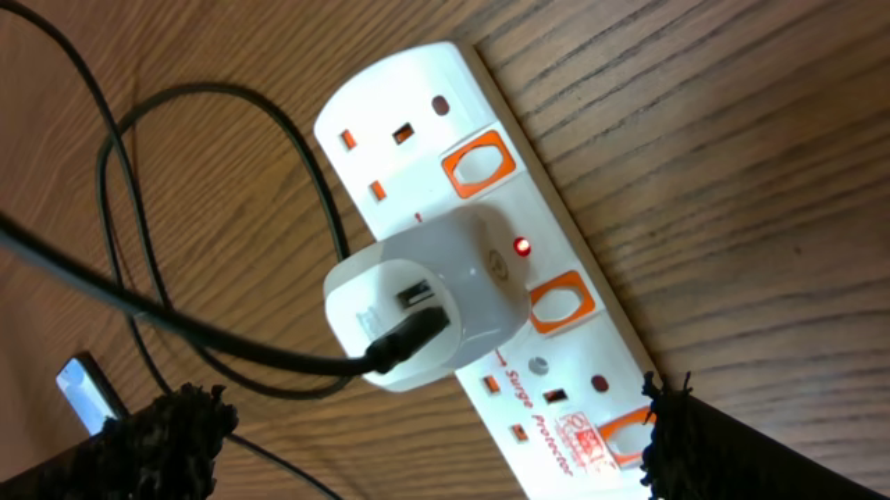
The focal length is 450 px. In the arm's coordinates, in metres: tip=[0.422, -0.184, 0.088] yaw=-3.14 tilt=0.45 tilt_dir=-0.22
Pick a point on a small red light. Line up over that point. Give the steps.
Small red light: pixel (520, 243)
Going straight down, the gripper lands at: (503, 325)
Gap right in the image ≈ -0.004 m
Gap up in the image ≈ 0.016 m
Image right, in the arm's axes = (cos(yaw), sin(yaw)) = (cos(-3.14), sin(-3.14)) = (-1.000, -0.002)
Image up, in the arm's axes = (-sin(yaw), cos(yaw)) = (0.002, -1.000)
Move = gap right × image right + gap up × image up = -0.004 × (-1.000, -0.002) + 0.016 × (0.002, -1.000) = (0.004, -0.016) m
Goal = tip + move = (0.422, -0.184) + (0.004, -0.016) = (0.426, -0.200) m
Distance to move = √(0.004² + (-0.016)²) = 0.016 m
Already lined up (within 0.02 m)? 0.016 < 0.02, so yes
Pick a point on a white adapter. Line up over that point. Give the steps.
White adapter: pixel (442, 265)
Going straight down, the gripper lands at: (503, 325)
Gap right in the image ≈ -0.017 m
Gap up in the image ≈ 0.017 m
Image right, in the arm's axes = (cos(yaw), sin(yaw)) = (cos(-3.14), sin(-3.14)) = (-1.000, -0.002)
Image up, in the arm's axes = (-sin(yaw), cos(yaw)) = (0.002, -1.000)
Move = gap right × image right + gap up × image up = -0.017 × (-1.000, -0.002) + 0.017 × (0.002, -1.000) = (0.017, -0.017) m
Goal = tip + move = (0.422, -0.184) + (0.017, -0.017) = (0.439, -0.201) m
Distance to move = √(0.017² + (-0.017)²) = 0.024 m
Already lined up (within 0.02 m)? 0.024 ≥ 0.02, so no
